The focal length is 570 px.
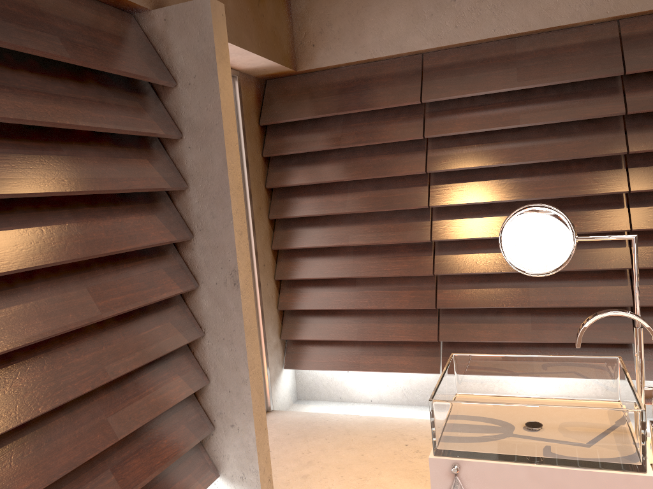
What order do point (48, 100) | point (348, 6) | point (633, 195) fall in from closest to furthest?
1. point (48, 100)
2. point (633, 195)
3. point (348, 6)

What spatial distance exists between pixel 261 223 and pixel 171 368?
4.76 feet

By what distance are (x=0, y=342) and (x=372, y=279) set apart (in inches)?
88.6

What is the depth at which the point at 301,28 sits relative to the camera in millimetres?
3319

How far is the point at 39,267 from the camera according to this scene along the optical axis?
1486 millimetres

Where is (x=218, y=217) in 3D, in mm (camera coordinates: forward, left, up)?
(2103, 402, 101)

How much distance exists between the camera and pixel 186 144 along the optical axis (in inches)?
83.2

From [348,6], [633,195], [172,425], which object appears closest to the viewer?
[172,425]

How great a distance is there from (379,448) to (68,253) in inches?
71.9

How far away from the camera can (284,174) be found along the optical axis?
3.42 m

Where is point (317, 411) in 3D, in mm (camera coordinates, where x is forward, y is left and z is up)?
(3504, 53, -1033)

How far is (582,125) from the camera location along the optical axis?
9.42ft

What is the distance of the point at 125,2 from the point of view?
1.99 metres

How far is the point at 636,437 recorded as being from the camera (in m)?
1.07

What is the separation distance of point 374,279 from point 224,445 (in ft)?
4.76

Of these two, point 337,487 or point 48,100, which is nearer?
point 48,100

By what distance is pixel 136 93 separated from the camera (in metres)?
2.01

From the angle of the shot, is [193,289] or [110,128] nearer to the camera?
[110,128]

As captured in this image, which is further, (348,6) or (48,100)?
(348,6)

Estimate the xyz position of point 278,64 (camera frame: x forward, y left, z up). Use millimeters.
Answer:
(3141, 267, 1000)

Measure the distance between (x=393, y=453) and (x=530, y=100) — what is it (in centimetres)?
191

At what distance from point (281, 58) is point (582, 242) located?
1.90 meters

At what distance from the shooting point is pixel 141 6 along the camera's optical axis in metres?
2.05
